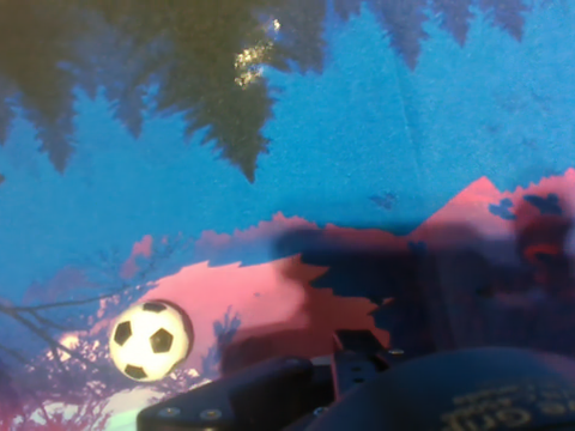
From the lens, the spot at pixel 538,303 is about 266 mm away.
The camera sees the spot at pixel 38,67 at a depth of 248 mm.
The range from the camera to the spot at pixel 55,207 is 257 mm.
The spot at pixel 508,165 and the spot at pixel 538,303 sit about 68 mm from each other.
Seen from the camera, the spot at pixel 113,265 lies at a depth of 261 mm.
The spot at pixel 188,59 lies at roughly 249 mm from the camera.
